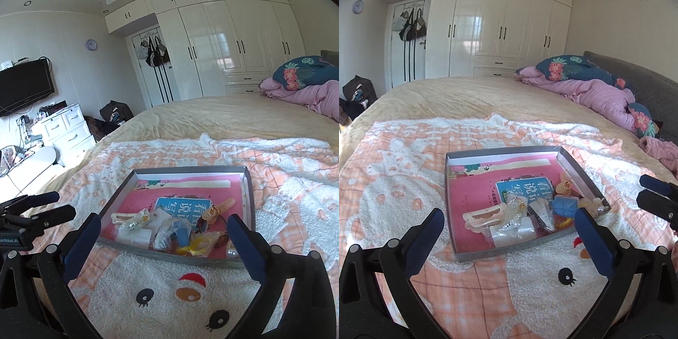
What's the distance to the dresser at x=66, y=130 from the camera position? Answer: 1.36 m
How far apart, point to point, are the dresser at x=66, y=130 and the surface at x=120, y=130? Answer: 0.78 m
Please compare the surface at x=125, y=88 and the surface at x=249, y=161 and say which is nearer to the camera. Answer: the surface at x=249, y=161
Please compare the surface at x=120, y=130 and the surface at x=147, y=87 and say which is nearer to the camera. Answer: the surface at x=120, y=130
